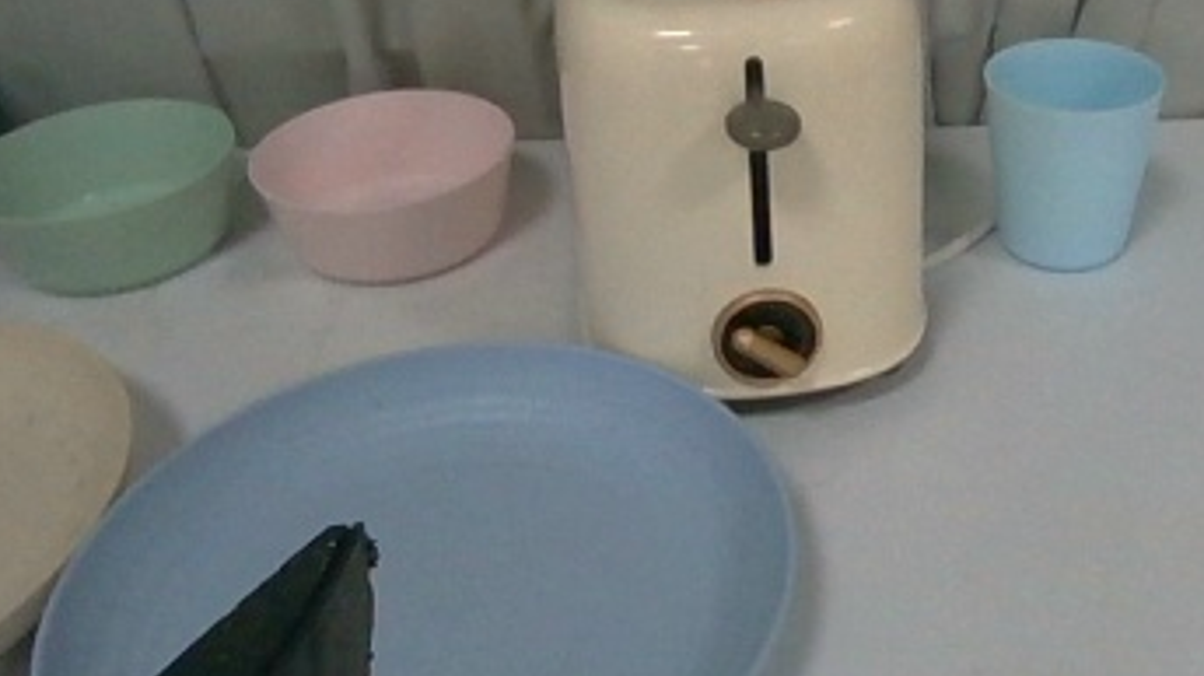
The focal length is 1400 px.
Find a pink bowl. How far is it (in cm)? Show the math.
Position in the image: (425, 152)
Opposite edges: (257, 187), (505, 187)
Size in pixels = 505 − 257 = 248 px
Real size ≈ 11.1 cm
Distance = focal length × real size ÷ size in pixels = 1400 × 11.1 ÷ 248 = 62.7 cm
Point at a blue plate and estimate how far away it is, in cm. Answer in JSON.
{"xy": [579, 520], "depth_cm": 47.9}
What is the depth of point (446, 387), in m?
0.523
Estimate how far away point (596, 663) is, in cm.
42.5
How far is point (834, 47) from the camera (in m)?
0.464
